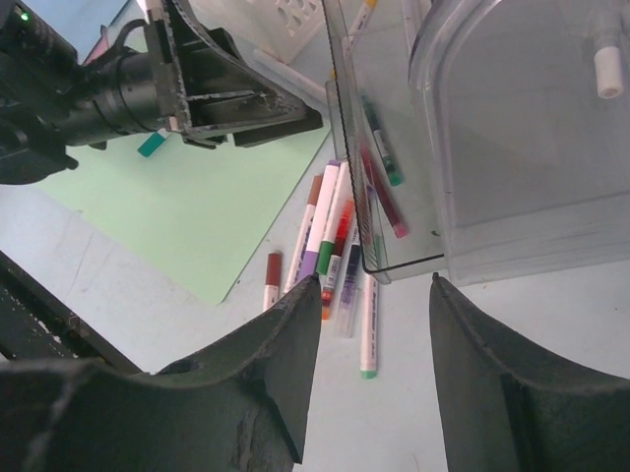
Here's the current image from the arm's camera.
Operator: Project the fingertip-to-green sheet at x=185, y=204 vector onto the approach axis: how long is it? Round it.
Robot: 22 cm.
Operator: How far does the purple marker at x=333, y=169 lie from the point of view of this shot? Round it.
Robot: 41 cm.
Operator: Should the hand be moved left or right to match up with the green sheet?
Robot: Left.
Operator: how much do we shift the wrist sideways to center the fingers on the purple marker at x=333, y=169
Round it.
Robot: Left by 4 cm.
